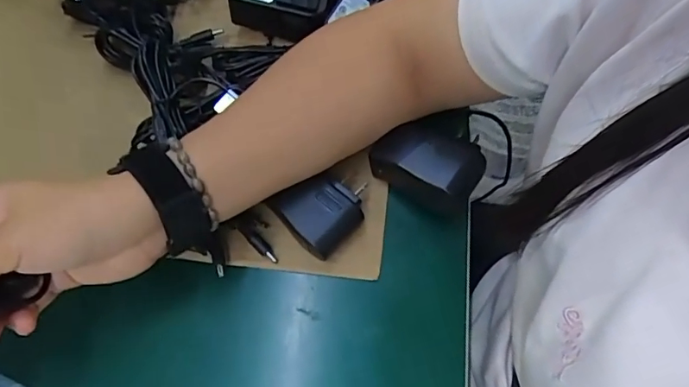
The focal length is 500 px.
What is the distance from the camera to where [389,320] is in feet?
1.24

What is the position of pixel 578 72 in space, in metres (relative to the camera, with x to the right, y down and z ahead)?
(0.118, -0.061, 0.252)

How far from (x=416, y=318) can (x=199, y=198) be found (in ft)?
0.64

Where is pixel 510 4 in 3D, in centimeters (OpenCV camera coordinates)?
(8.7, -9.8, 26.2)

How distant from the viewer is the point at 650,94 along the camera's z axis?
0.673 ft

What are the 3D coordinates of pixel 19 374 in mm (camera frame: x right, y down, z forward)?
(-206, 115, 319)

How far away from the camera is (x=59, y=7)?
414 mm

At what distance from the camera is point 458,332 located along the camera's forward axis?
0.38m

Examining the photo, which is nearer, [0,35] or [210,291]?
[210,291]

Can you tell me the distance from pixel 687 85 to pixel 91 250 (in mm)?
276

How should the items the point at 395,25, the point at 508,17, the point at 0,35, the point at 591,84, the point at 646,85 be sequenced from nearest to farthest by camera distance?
the point at 646,85 < the point at 591,84 < the point at 508,17 < the point at 395,25 < the point at 0,35

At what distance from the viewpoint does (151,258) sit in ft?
0.91

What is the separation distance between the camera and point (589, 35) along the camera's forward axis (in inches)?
9.26

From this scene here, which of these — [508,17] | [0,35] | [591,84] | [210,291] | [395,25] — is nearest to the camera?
[591,84]

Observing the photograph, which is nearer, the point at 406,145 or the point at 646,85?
the point at 646,85

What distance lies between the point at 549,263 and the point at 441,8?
0.17 m

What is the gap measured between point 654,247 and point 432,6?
19.3cm

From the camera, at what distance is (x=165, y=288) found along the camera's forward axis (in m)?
0.34

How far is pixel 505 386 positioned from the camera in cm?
36.8

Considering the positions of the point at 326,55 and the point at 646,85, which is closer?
the point at 646,85

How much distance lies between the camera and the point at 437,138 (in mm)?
350

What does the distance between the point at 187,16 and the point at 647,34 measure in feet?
1.15

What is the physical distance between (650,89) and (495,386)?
24.8cm
